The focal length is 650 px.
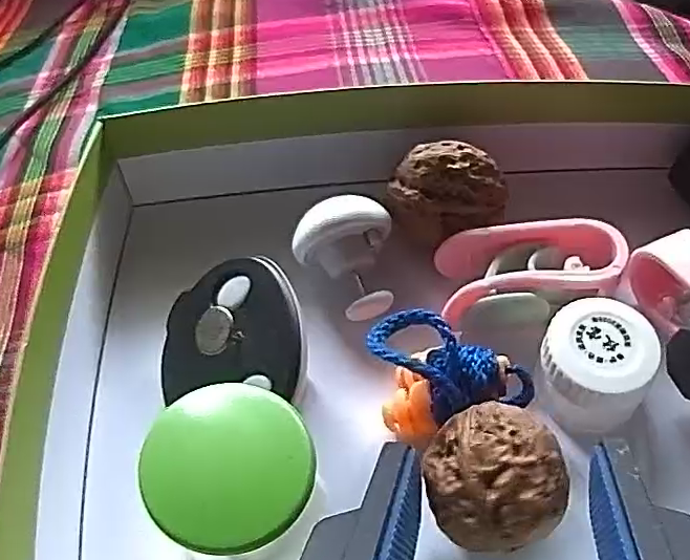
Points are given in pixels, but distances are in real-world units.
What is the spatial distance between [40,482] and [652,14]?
11.93 inches

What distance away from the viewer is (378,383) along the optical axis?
154 mm

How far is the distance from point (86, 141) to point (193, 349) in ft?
0.396

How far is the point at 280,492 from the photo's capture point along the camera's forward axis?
0.348ft

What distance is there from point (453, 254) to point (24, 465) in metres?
0.112

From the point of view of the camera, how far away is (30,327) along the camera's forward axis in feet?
0.424

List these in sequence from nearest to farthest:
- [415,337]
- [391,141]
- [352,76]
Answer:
[415,337], [391,141], [352,76]

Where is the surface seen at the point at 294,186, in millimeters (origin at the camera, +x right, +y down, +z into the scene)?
(-16, -28, 195)

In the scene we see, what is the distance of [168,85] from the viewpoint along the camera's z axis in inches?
9.66

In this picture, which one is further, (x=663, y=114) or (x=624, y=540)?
(x=663, y=114)

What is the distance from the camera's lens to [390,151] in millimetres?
187

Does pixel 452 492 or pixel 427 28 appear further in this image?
pixel 427 28

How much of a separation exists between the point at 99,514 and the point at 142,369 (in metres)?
0.040

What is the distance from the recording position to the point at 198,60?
0.255 metres

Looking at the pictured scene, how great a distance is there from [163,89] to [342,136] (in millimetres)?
101

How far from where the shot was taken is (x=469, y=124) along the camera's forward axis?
0.181 m

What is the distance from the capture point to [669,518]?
85 millimetres

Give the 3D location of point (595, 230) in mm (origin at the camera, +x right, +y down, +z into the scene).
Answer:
(64, -13, 157)

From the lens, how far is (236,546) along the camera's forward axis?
102mm

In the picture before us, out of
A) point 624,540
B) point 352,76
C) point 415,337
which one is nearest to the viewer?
point 624,540

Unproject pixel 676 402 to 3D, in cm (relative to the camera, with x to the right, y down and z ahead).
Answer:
(8.1, 3.0, 14.2)

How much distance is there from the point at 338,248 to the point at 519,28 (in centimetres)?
16.2

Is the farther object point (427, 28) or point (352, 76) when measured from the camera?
point (427, 28)
